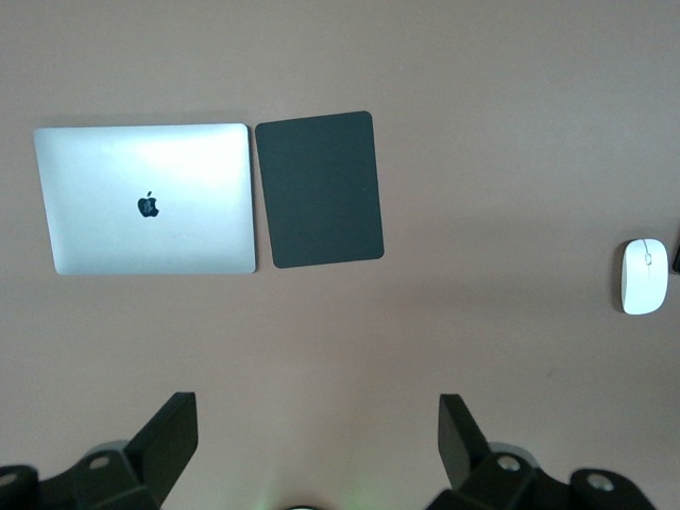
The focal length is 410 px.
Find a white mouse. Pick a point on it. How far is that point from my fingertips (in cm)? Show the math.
Where the fingertips would meet: at (317, 415), depth ~ 16.4 cm
White mouse: at (645, 257), depth ~ 57.9 cm
Ahead = object depth - fingertip depth = 57.9 - 16.4 = 41.5 cm
Right of the fingertips ~ 43.9 cm
Down from the fingertips ~ -6.5 cm
Total distance = sqrt(ahead**2 + right**2 + down**2) = sqrt(41.5**2 + 43.9**2 + (-6.5)**2) = 60.8 cm
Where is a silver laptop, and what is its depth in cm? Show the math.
Location: (145, 199)
Opposite edges: (45, 202), (251, 198)
Size in the image = sqrt((251 - 45)**2 + (202 - 198)**2) = 206 px
Real size ~ 30.5 cm
Distance = focal length * real size / size in the image = 410 * 30.5 / 206 = 60.7 cm
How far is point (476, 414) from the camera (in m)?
0.656
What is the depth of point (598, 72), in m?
0.551
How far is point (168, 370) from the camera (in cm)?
65.0
